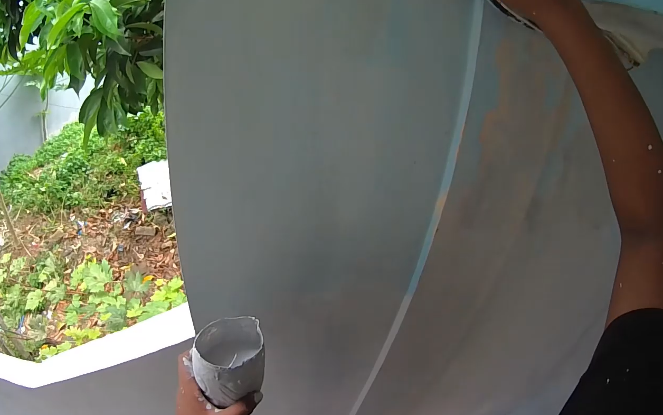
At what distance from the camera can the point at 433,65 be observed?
404mm

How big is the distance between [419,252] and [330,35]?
40.6cm

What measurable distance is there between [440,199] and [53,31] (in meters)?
1.25

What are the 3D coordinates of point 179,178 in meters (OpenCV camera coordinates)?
(-0.200, -0.037, 0.395)

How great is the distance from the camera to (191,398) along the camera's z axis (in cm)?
31.2

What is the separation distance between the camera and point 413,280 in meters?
0.61

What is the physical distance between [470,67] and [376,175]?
8.59 inches

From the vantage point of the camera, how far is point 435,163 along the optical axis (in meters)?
0.49

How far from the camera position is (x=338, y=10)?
1.101 feet

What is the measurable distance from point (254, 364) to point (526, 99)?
0.57 meters

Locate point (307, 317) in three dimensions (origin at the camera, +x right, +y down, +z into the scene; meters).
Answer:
(-0.044, 0.215, 0.614)

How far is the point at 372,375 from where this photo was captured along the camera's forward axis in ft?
2.66

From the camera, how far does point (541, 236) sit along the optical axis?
662 millimetres

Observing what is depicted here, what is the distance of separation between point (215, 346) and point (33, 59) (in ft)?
10.23

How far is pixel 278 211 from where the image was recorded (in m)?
0.46

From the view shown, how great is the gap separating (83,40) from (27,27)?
0.881ft

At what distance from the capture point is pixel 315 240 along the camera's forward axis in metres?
0.51

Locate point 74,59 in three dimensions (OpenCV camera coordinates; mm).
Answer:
(-952, -553, 843)
